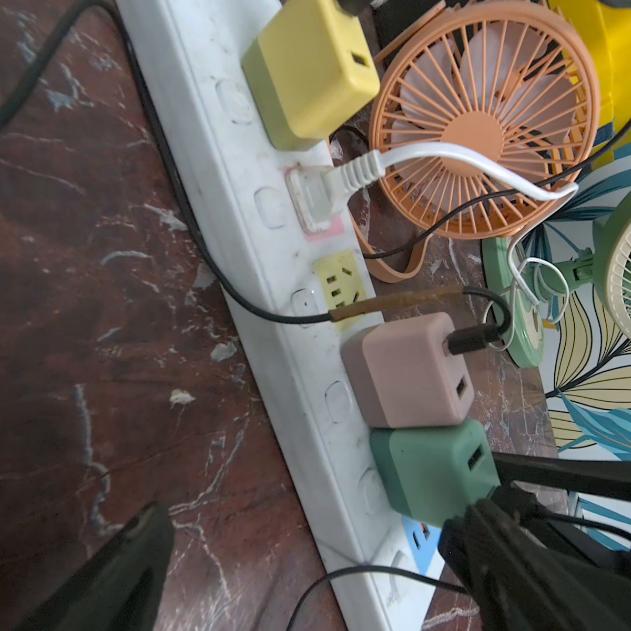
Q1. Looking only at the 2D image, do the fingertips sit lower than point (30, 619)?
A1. no

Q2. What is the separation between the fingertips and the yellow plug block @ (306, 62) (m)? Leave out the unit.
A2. 0.146

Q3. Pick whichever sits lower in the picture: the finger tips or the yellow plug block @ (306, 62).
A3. the finger tips

